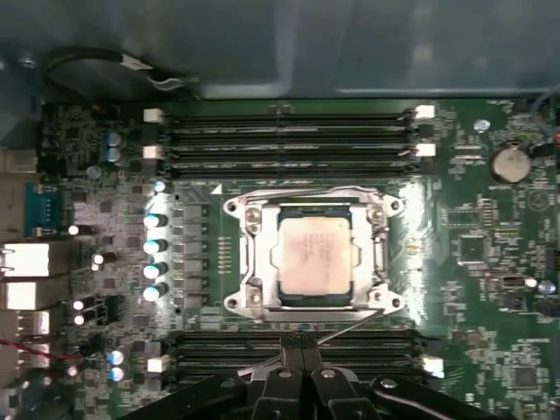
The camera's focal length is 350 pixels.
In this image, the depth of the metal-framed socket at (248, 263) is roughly 197 millimetres.
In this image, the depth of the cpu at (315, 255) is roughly 193 millimetres.
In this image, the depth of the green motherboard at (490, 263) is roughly 200 millimetres.
